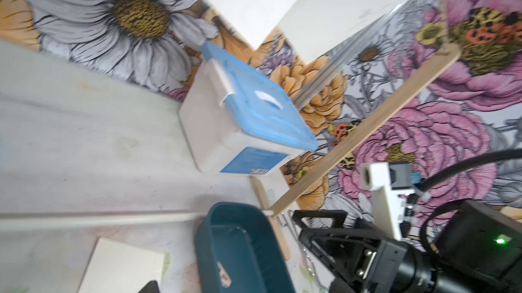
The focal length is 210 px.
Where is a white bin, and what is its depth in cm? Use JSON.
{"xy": [246, 131], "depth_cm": 37.8}
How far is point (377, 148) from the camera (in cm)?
66.4
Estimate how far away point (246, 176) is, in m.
0.611
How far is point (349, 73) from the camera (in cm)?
73.8
